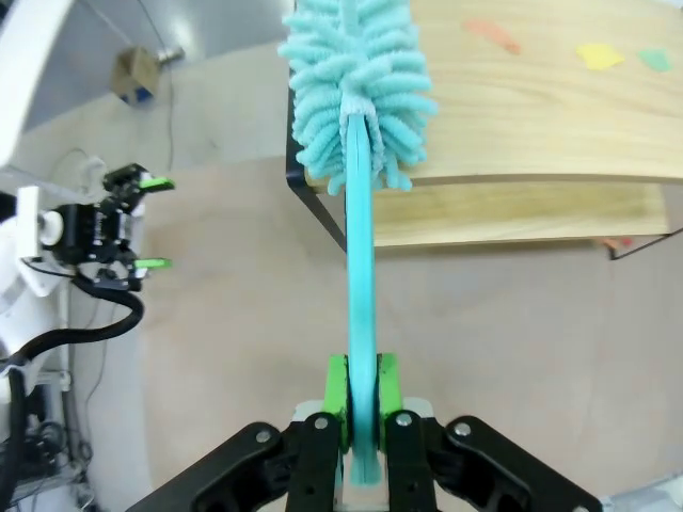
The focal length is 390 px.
1. When you look at this picture and think about how far things are from the camera, which would you say is nearer, the point at 232,399 or the fluffy teal microfibre duster at 359,74? Use a full sentence.
In this photo, of the point at 232,399 and the fluffy teal microfibre duster at 359,74, the one closer to the camera is the fluffy teal microfibre duster at 359,74.
2. Along the optical axis, what's the offset from the point at 599,145 to the point at 41,98? Use a full sentence.
The depth of the point at 41,98 exceeds that of the point at 599,145 by 1.771m.
3. What's the distance to the point at 237,251 from the camera position? Use a full sentence.
Looking through the camera, the point at 237,251 is about 0.605m away.
4. depth of the point at 118,448
Use a full sentence.
The point at 118,448 appears at a camera distance of 1.525m.
